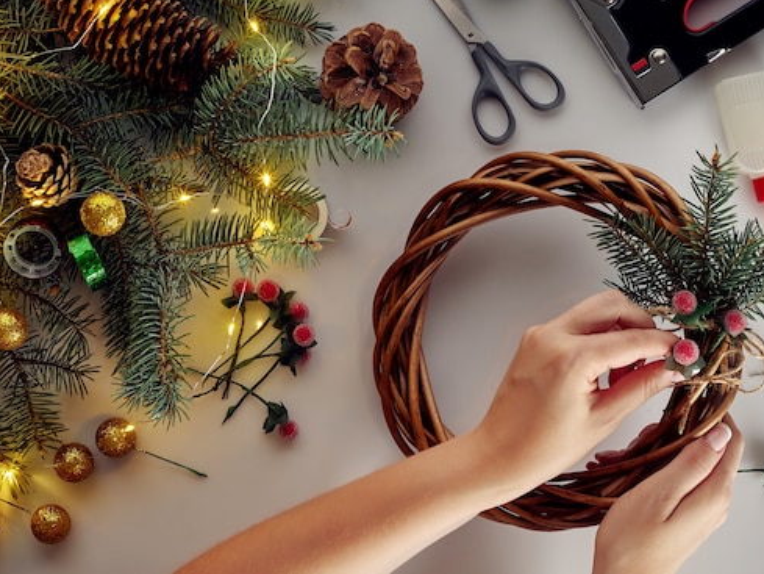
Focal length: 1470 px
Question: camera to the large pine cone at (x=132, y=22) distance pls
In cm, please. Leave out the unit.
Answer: 100.8

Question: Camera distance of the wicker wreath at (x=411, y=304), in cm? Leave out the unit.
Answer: 103.7

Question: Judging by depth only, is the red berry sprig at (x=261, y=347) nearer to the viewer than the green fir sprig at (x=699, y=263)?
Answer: no

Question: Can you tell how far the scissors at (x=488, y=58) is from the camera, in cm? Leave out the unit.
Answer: 111.7

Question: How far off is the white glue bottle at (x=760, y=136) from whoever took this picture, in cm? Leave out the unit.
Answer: 108.2

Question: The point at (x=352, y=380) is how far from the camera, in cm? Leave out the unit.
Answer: 111.0

